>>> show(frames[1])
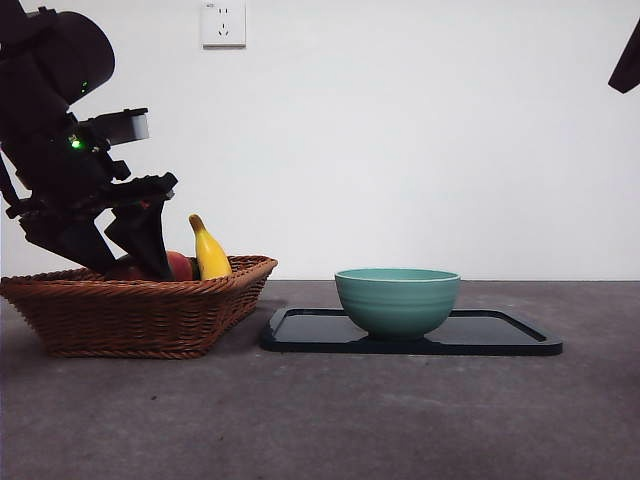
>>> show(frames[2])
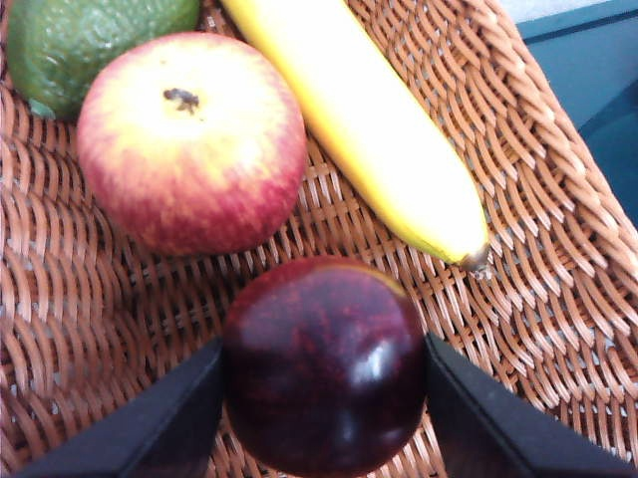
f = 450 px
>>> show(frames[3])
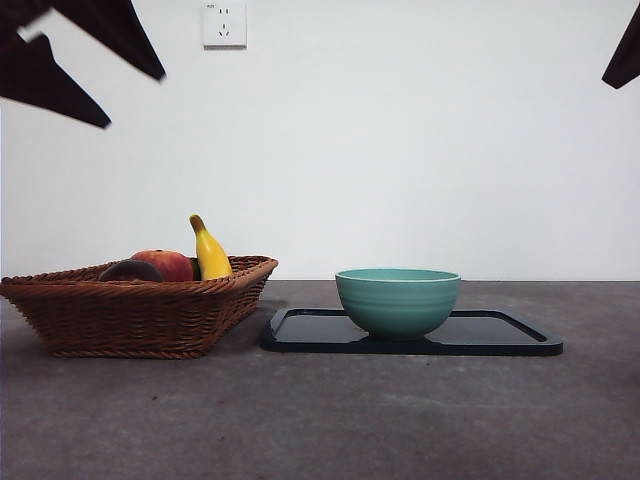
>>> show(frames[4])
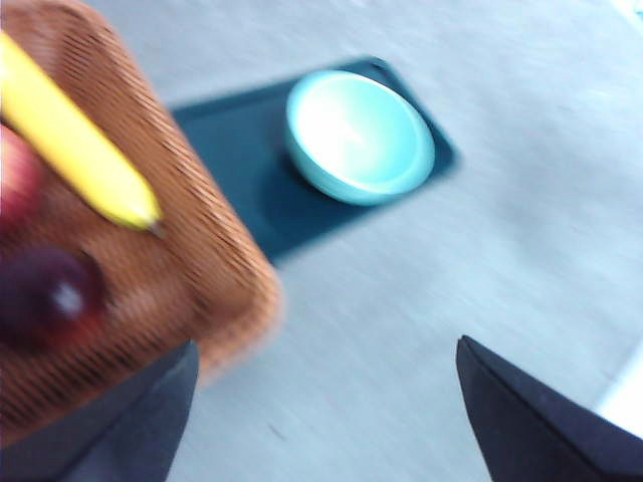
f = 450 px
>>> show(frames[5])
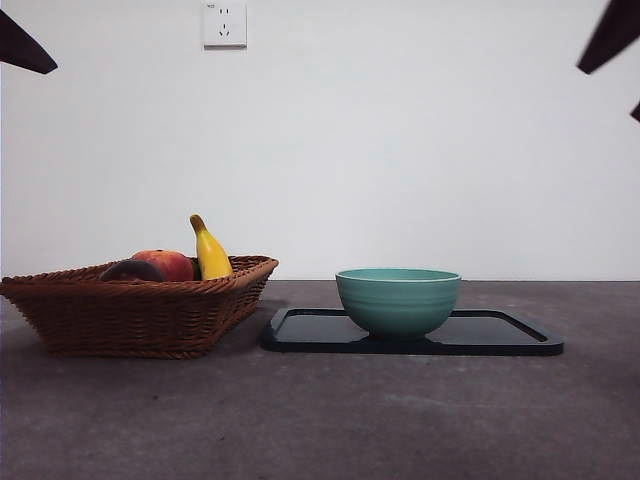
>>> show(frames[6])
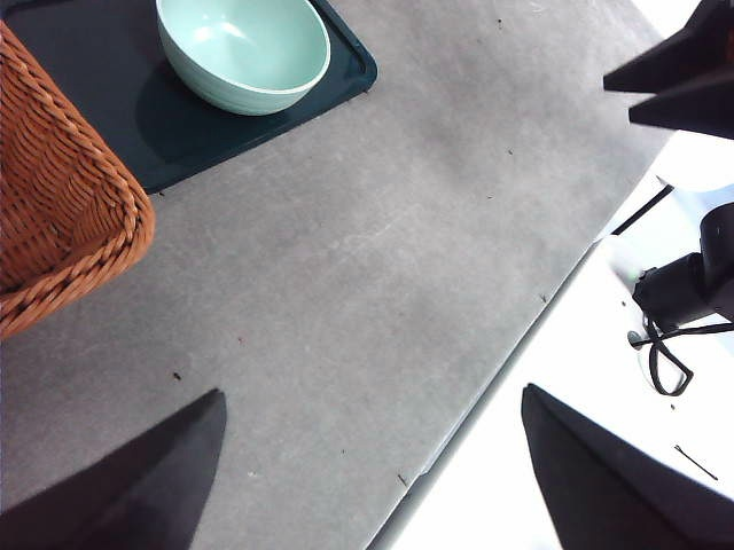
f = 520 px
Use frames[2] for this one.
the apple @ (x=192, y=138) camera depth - 0.126 metres.
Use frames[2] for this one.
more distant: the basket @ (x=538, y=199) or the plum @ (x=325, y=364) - The basket.
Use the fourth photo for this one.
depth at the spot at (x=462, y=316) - 0.400 metres.
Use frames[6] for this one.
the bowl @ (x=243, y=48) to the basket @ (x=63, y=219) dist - 0.209 metres.
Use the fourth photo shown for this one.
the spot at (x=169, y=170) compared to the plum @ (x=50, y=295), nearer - The plum @ (x=50, y=295).
